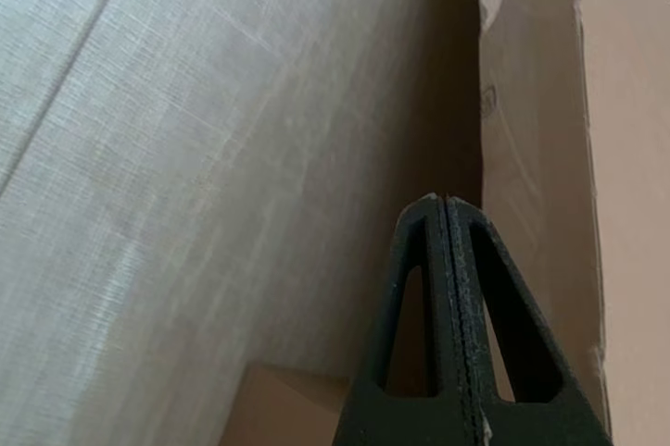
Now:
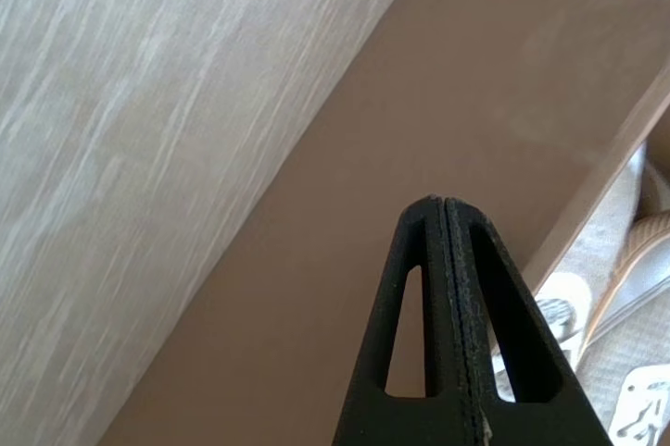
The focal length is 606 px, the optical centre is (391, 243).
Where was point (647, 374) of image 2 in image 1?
out of view
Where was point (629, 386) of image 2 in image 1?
out of view
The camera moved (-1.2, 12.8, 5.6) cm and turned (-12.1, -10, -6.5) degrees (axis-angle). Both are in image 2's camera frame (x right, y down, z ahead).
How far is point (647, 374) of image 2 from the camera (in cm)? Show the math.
Same point in image 1: out of view, so can't triangulate
Depth ≈ 22.7 cm
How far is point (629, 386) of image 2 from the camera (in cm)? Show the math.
Same point in image 1: out of view, so can't triangulate
Depth ≈ 22.5 cm
